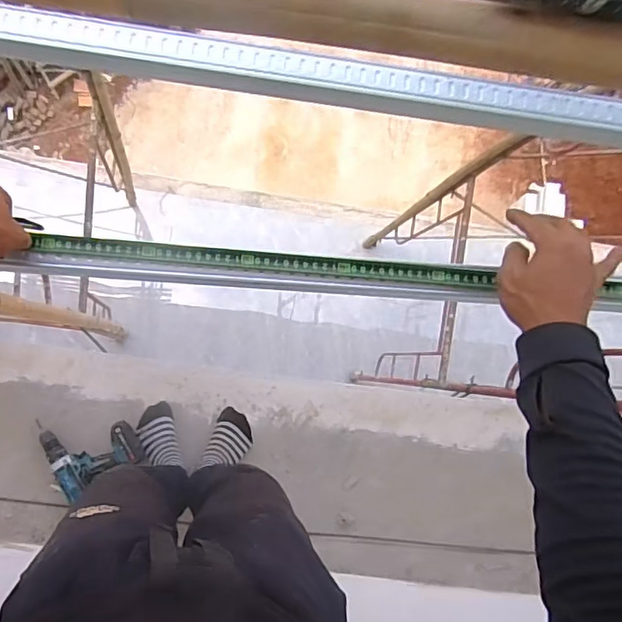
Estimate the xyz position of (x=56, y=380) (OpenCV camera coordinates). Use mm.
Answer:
(-638, 176, 1195)

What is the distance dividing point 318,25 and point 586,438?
45.8 centimetres

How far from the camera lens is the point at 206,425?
4.082ft

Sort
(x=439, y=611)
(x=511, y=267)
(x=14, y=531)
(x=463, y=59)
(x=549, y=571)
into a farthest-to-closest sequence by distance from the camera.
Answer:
(x=439, y=611), (x=14, y=531), (x=463, y=59), (x=511, y=267), (x=549, y=571)

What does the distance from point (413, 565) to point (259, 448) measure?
52.4 centimetres

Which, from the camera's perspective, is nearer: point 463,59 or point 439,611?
point 463,59

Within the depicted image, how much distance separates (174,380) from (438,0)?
38.32 inches

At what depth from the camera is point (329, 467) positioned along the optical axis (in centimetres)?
135.4

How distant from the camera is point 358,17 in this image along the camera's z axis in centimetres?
56.1

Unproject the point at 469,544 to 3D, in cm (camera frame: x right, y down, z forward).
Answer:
(38.4, 59.5, 132.4)

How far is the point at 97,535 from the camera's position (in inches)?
19.33

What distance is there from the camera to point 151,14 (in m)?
0.538

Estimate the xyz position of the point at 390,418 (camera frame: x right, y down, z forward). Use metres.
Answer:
(0.201, 0.299, 1.416)

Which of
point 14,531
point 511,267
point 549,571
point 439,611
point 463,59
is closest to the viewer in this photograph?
point 549,571

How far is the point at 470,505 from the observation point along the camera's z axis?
1337mm

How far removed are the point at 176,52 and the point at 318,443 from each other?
40.62 inches

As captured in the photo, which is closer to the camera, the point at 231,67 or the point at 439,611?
the point at 231,67

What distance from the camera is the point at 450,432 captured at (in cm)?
141.6

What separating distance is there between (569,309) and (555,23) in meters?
0.317

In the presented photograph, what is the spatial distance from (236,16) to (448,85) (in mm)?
232

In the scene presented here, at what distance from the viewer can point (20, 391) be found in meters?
1.171

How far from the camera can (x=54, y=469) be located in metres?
1.112
